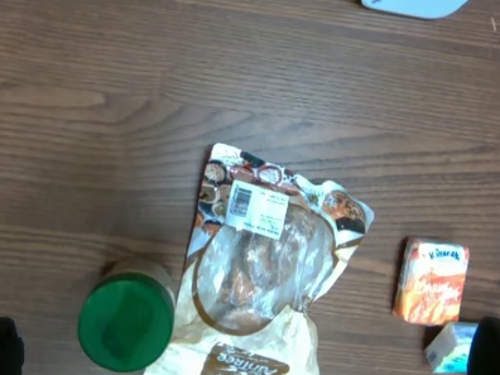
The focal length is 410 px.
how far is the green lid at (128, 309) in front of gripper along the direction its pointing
149 mm.
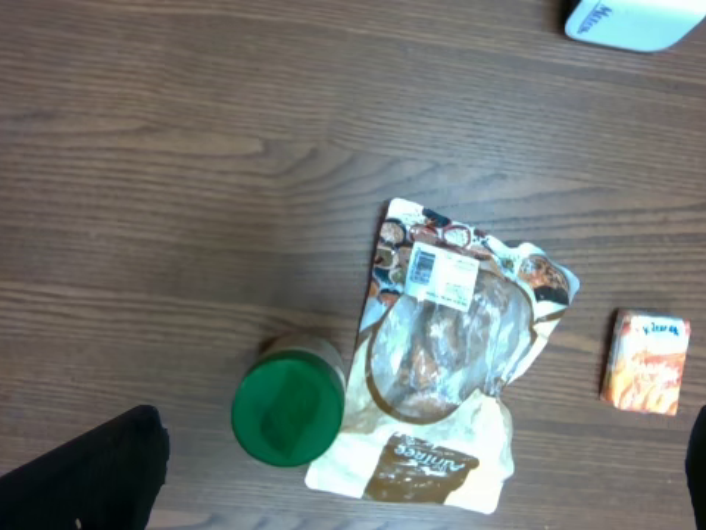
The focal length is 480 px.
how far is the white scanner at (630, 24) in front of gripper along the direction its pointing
316 mm.
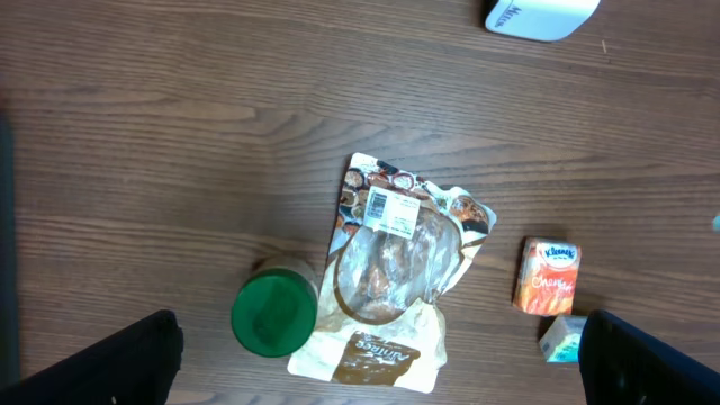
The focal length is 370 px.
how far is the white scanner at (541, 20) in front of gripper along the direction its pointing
316 mm.
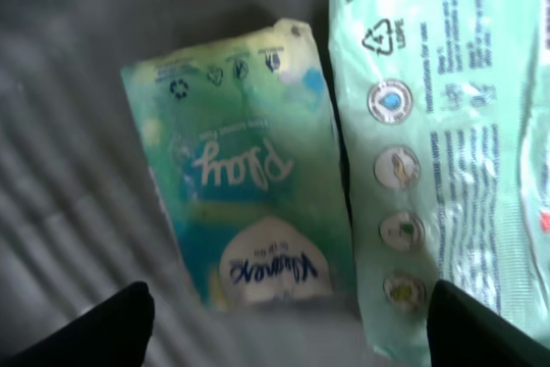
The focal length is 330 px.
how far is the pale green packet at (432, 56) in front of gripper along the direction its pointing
21 mm.
